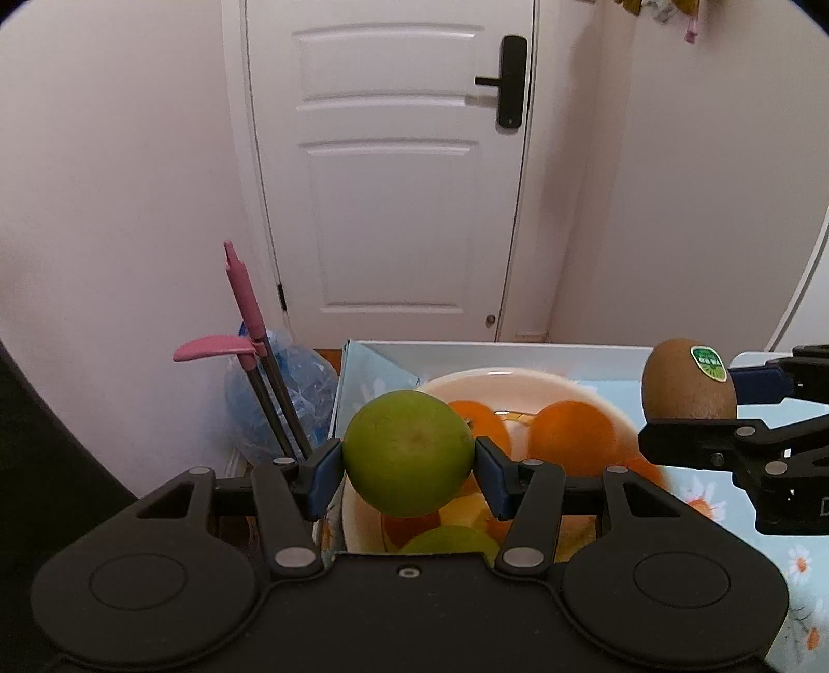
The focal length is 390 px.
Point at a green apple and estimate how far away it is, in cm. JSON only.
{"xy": [408, 452], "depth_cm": 12.8}
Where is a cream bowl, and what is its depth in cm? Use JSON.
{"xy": [498, 374], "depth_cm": 27.0}
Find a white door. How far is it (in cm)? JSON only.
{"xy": [388, 164], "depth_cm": 99.0}
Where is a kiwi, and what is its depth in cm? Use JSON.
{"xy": [686, 381], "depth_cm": 12.6}
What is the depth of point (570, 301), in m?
1.164
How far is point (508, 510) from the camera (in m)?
0.103
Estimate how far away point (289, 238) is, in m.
1.144
